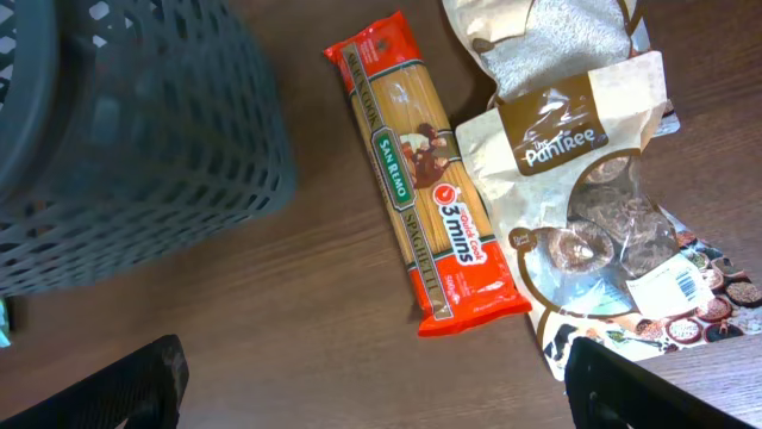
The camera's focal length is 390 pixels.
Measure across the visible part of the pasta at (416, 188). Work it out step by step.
True size ≈ 29.7 cm
Opposite edges: (352, 38), (476, 325)
Apparent size = √((476 − 352)² + (325 − 38)²) = 313 px
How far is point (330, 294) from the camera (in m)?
0.402
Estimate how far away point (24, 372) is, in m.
0.551
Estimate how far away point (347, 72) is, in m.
0.391
